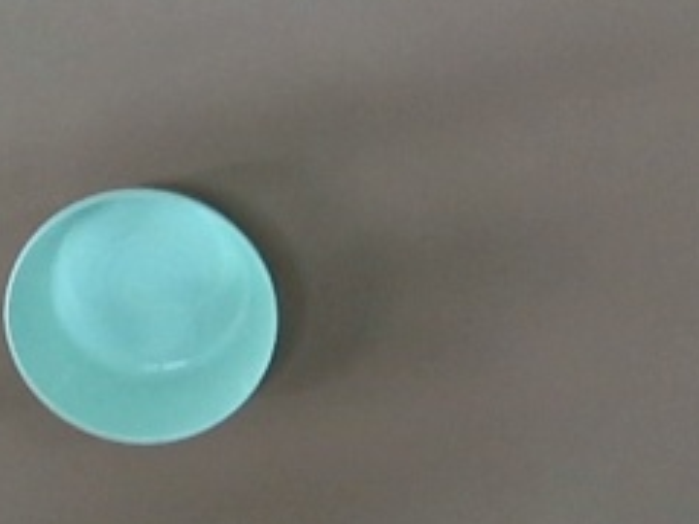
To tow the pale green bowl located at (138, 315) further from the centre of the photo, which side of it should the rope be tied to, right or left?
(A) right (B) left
B
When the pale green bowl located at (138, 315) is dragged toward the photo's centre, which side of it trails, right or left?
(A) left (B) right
A
